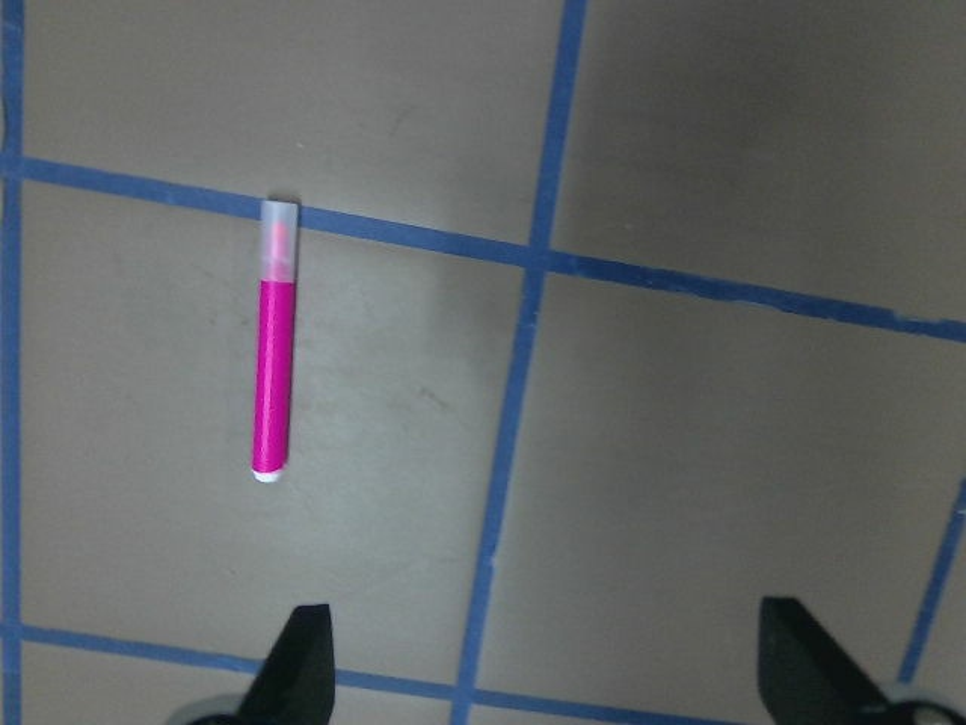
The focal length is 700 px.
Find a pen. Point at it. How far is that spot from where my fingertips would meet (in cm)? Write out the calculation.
Where the fingertips would meet: pixel (541, 616), depth ≈ 16.0 cm
Pen: pixel (279, 215), depth ≈ 31.7 cm
Ahead = object depth − fingertip depth = 31.7 − 16.0 = 15.7 cm
Right of the fingertips ≈ -10.6 cm
Down from the fingertips ≈ -12.5 cm
Distance = √(ahead² + right² + down²) = √(15.7² + (-10.6)² + (-12.5)²) = 22.7 cm
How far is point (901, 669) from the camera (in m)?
0.39
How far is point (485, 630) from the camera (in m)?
0.38
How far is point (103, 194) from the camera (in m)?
0.32
